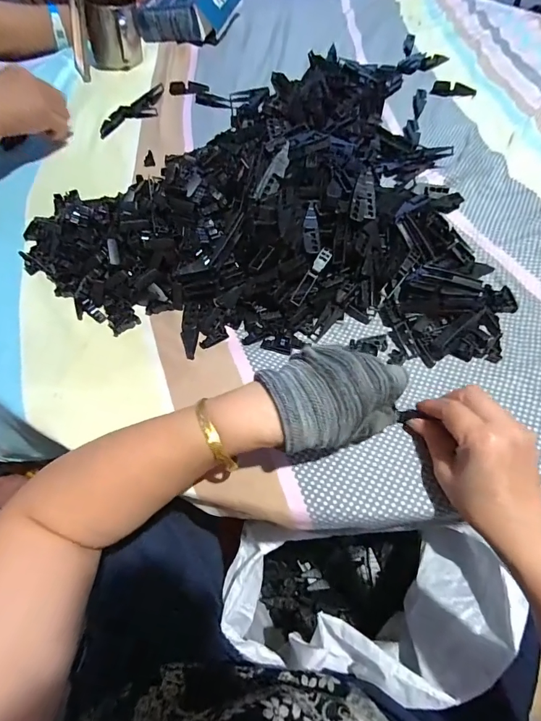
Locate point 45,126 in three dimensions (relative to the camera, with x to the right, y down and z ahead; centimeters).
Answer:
(-31.7, -33.0, 54.5)

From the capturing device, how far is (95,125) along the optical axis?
24.37 inches

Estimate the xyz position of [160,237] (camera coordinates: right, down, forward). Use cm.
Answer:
(-11.7, -13.2, 41.5)

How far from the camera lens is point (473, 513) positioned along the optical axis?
269 millimetres

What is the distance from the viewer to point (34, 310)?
1.414ft

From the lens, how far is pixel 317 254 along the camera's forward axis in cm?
38.3

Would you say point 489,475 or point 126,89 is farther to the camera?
point 126,89

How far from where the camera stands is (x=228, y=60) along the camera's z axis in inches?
28.83

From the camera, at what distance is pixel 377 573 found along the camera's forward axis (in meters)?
0.626

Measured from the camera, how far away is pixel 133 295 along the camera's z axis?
41.8cm

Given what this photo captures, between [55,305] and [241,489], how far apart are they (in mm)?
294

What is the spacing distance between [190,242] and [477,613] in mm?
534

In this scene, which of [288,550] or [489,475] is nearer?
[489,475]

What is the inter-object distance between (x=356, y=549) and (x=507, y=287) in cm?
46.5

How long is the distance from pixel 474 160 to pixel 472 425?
16.52 inches

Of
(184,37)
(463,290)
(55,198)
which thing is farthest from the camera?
(184,37)

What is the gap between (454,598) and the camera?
1.542ft

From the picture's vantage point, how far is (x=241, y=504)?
32.1 cm

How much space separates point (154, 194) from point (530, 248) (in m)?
0.431

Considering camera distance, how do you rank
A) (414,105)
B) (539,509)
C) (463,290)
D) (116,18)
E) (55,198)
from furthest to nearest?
(116,18) > (414,105) > (55,198) > (463,290) > (539,509)

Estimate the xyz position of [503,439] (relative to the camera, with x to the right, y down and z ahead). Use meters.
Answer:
(0.157, 0.054, 0.262)

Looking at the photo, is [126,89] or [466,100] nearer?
[466,100]

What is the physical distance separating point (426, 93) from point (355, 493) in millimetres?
643
